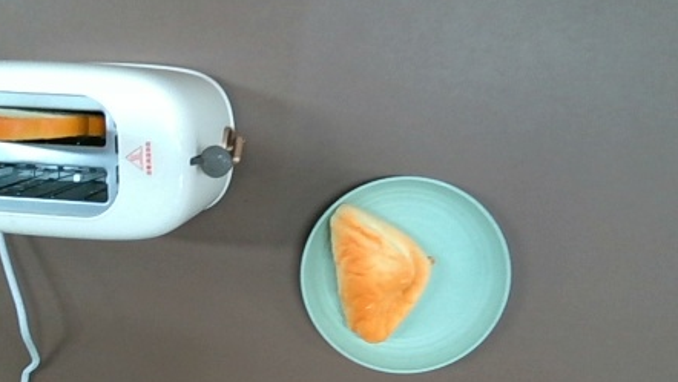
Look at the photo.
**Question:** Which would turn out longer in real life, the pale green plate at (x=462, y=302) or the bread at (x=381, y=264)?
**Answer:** the pale green plate

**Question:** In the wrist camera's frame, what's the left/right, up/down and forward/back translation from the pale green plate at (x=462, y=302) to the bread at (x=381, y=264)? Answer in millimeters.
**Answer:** left 87mm, up 39mm, back 40mm

